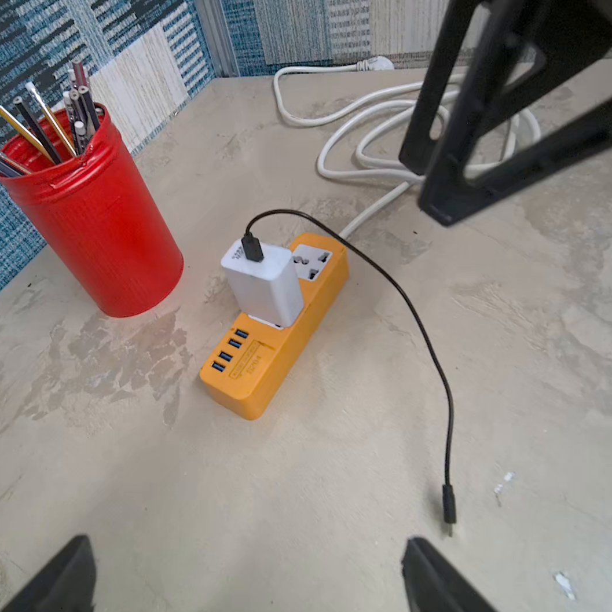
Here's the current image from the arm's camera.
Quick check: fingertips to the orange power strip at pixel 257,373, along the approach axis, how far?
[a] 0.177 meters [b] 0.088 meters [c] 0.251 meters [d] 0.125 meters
a
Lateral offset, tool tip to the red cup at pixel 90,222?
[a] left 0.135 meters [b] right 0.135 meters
a
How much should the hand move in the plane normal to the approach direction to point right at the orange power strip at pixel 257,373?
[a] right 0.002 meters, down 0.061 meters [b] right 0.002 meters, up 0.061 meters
a
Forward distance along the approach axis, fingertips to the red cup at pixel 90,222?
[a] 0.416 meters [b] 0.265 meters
b
